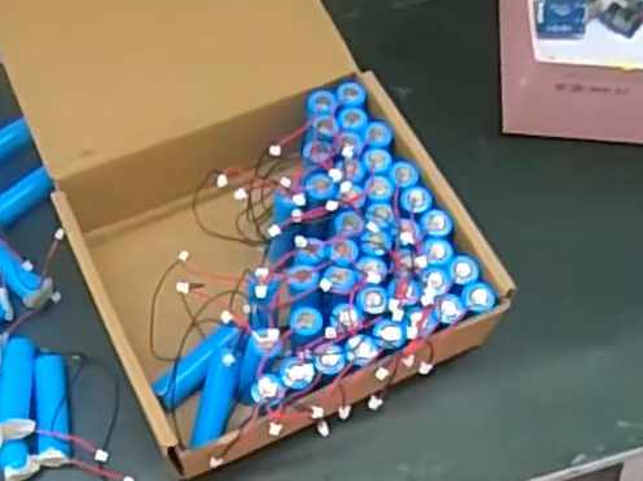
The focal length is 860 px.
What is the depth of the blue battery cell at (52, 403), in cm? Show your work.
Endpoints: (51, 353), (53, 467)
True size: about 5.2 cm
Size in pixels = sqrt((53 - 51)^2 + (467 - 353)^2) = 114 px
Depth = focal length * true size / size in pixels = 860 * 5.2 / 114 = 39.2 cm
